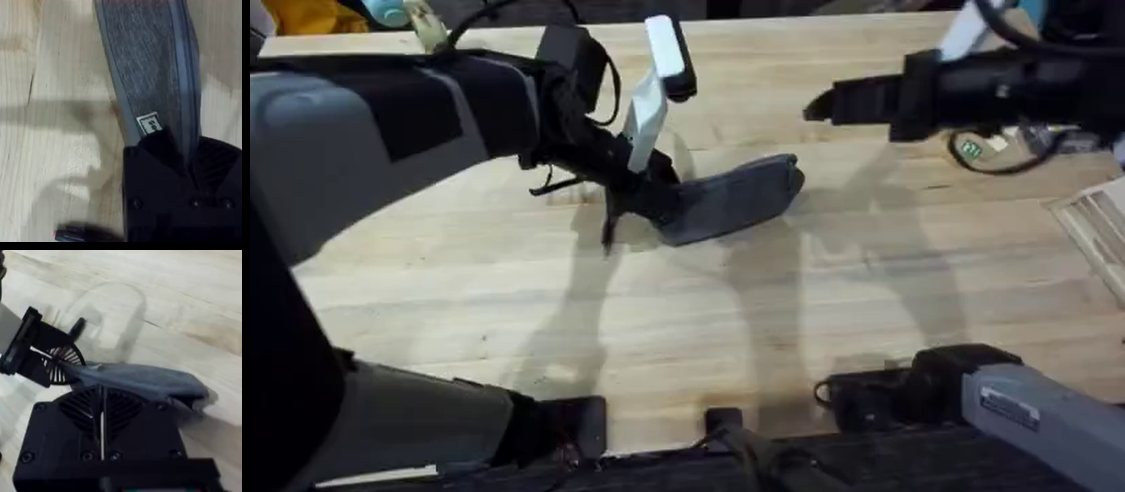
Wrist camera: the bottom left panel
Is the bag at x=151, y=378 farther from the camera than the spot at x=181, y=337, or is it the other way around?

The spot at x=181, y=337

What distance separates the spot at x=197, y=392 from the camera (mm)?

Roughly 321 millimetres

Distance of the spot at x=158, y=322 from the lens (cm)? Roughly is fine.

Roughly 43 centimetres

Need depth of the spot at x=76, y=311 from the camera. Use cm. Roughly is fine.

Roughly 52 centimetres

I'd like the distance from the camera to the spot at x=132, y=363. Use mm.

Roughly 431 millimetres

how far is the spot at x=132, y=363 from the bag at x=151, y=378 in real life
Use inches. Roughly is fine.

Roughly 4 inches

